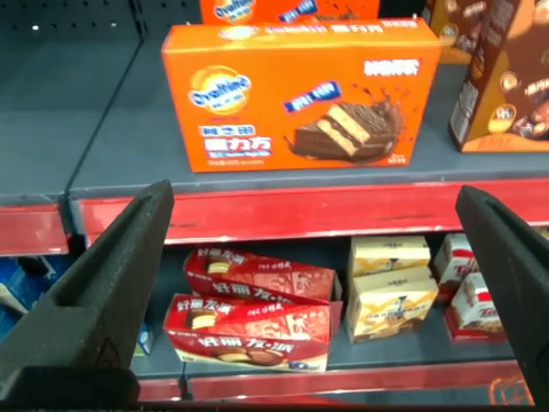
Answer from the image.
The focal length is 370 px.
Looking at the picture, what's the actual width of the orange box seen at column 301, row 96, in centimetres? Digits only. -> 9.9
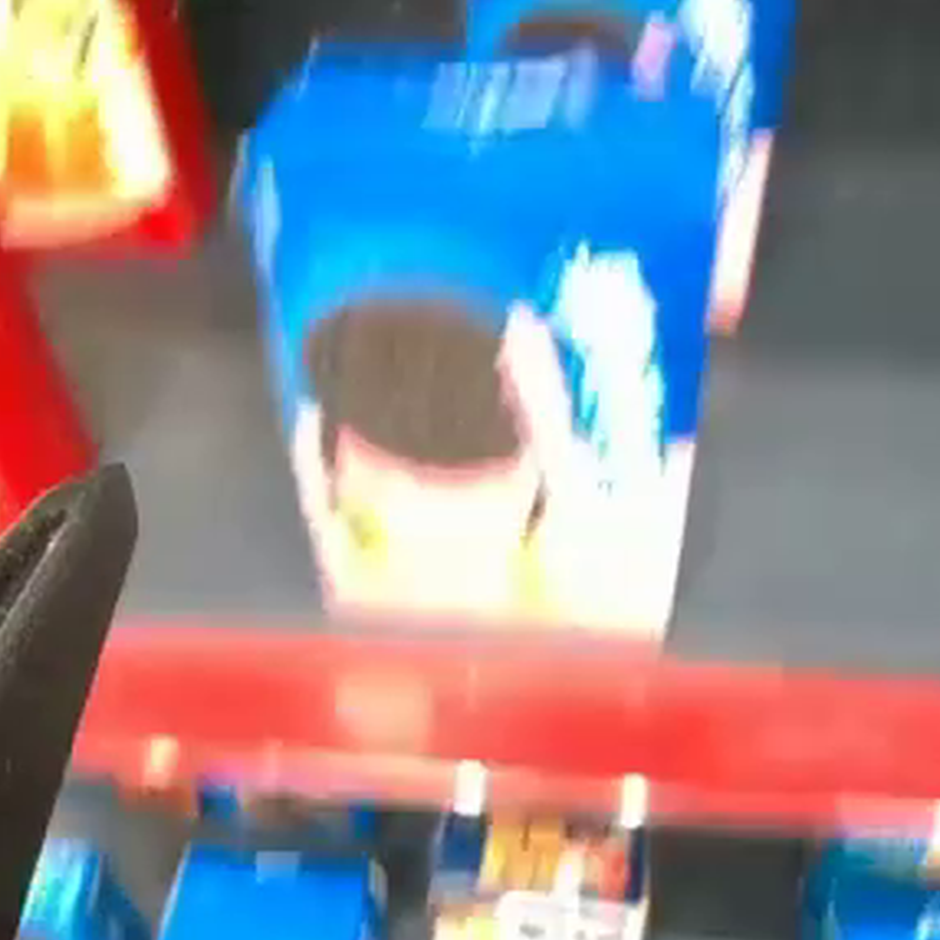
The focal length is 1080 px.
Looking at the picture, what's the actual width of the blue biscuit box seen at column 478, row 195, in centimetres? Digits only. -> 9.6
